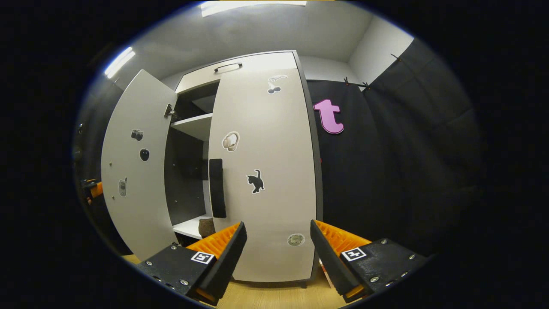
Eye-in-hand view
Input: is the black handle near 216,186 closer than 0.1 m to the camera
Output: No
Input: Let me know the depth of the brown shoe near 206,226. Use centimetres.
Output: 34.5 cm
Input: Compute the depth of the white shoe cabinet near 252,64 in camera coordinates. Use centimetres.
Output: 39.5 cm
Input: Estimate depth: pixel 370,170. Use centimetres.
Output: 65.1 cm
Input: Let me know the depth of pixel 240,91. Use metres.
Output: 0.361 m
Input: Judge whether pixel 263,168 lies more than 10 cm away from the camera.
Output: Yes
